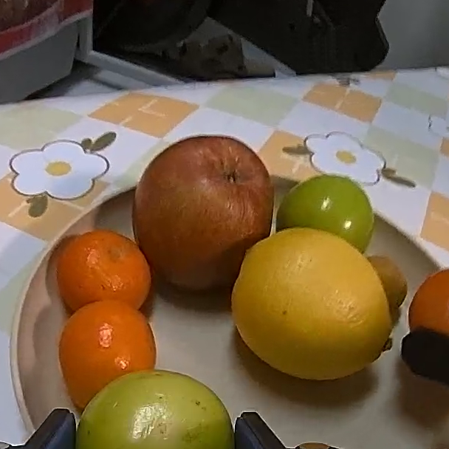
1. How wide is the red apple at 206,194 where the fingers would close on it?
57 millimetres
